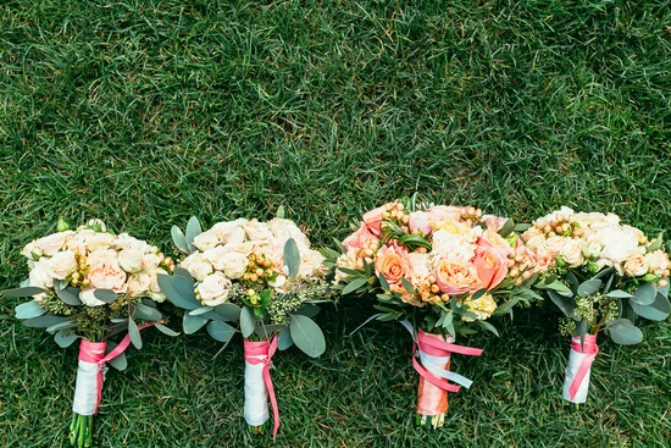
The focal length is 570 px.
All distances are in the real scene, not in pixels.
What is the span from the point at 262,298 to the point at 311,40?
1.16 meters

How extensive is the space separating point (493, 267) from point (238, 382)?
1.17 m

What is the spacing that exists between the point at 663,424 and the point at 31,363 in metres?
2.68

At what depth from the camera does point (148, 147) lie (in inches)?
97.8

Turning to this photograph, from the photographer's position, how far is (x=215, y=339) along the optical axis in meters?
2.37

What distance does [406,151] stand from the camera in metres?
2.46

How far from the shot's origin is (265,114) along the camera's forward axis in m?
2.48

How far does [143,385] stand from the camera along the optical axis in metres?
2.42

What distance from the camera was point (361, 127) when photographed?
97.1 inches

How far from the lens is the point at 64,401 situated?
2426 mm

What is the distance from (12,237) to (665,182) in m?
2.78

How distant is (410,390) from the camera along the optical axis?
2391mm

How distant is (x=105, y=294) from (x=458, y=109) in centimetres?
159

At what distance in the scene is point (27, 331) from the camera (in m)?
2.42

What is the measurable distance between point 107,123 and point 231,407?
4.31 feet

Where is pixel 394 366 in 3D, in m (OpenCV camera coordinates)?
(0.25, 0.60, 2.40)

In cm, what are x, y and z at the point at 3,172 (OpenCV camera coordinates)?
(-143, -22, 248)

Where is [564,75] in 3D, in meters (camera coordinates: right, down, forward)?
(0.99, -0.64, 2.47)
